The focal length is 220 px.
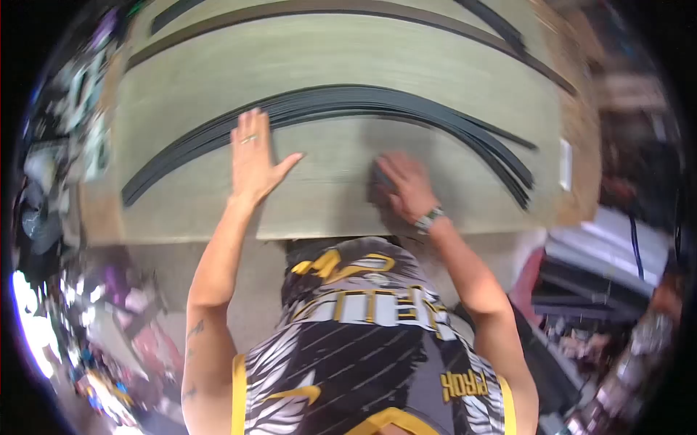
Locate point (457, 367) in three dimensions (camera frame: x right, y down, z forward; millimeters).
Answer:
(108, 144, 173)

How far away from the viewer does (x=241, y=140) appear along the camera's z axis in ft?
1.225

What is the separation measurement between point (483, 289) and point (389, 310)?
0.212 meters

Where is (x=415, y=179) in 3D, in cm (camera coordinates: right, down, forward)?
(12.8, -9.2, 42.9)

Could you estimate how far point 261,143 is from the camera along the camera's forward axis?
1.239ft

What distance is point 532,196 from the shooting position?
50.9 cm

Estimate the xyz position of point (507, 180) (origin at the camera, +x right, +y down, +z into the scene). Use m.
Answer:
(0.430, -0.126, 0.497)

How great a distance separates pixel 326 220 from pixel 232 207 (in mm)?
215

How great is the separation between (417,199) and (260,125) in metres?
0.335

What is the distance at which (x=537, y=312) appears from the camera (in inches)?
70.08

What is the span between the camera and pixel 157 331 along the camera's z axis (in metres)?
1.289

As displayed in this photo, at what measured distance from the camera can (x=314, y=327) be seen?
8.31 inches

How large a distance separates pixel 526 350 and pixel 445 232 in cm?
183.8

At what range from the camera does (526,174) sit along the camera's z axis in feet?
1.592

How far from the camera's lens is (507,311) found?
30.2cm

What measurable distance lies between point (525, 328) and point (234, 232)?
6.009 feet

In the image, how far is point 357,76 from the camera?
17.11 inches
